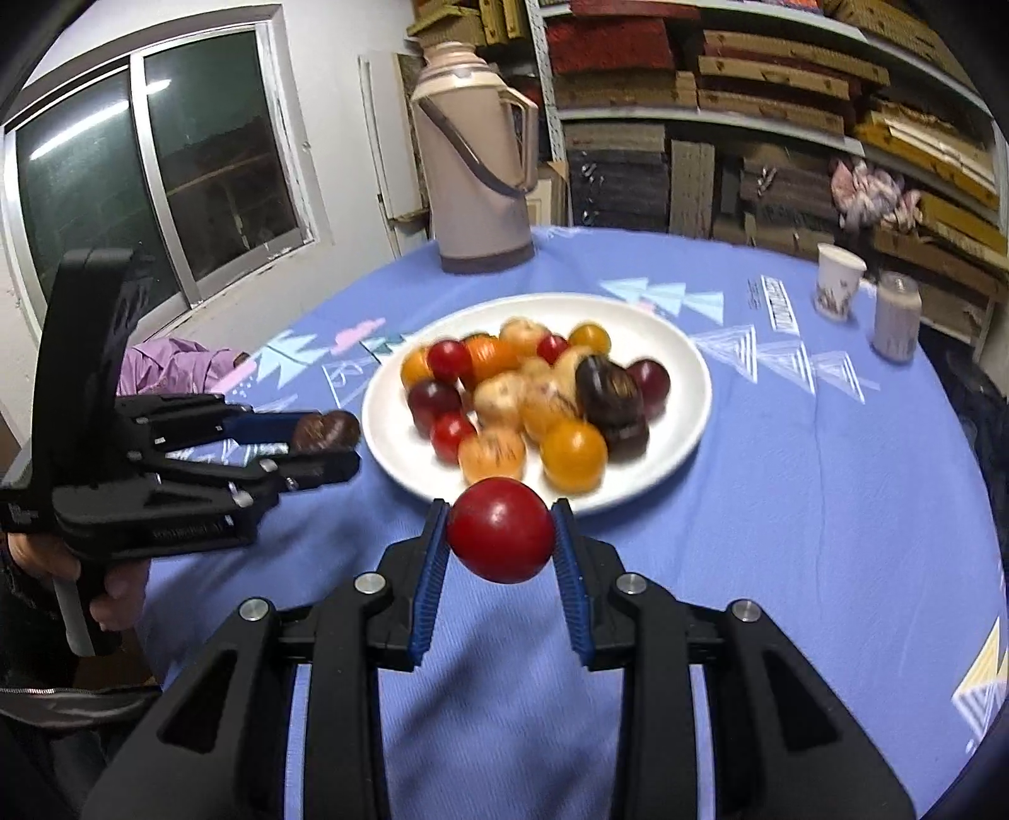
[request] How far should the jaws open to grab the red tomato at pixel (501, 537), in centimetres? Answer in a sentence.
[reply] The width across the red tomato at pixel (501, 537) works out to 3.2 centimetres.
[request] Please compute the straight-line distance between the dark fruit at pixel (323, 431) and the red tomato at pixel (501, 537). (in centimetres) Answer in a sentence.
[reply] Between the dark fruit at pixel (323, 431) and the red tomato at pixel (501, 537), the distance is 12.1 centimetres.
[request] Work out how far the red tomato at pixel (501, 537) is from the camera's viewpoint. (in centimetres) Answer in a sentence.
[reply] From where the picture was taken, the red tomato at pixel (501, 537) is about 10.2 centimetres away.
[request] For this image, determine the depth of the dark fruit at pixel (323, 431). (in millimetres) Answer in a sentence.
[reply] The range from the camera to the dark fruit at pixel (323, 431) is 181 millimetres.
